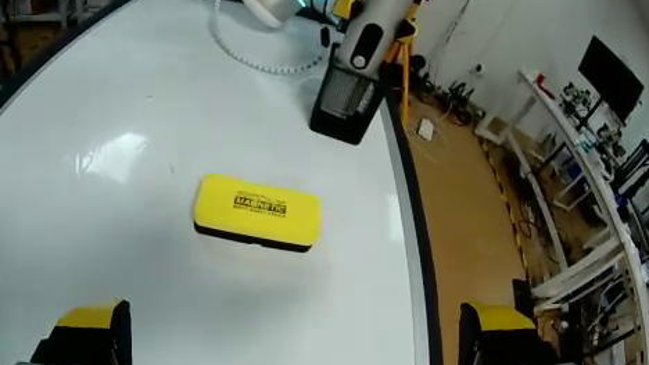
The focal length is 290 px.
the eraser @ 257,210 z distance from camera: 255 mm
